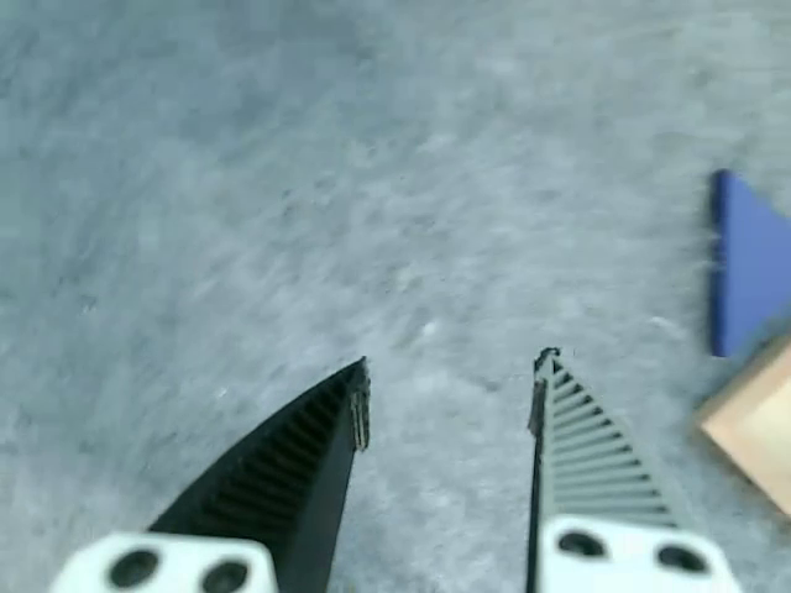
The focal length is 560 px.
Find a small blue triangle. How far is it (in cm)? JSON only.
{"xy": [750, 295], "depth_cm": 19.2}
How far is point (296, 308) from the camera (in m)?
0.197
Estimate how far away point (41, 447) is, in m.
0.206
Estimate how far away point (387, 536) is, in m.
0.214
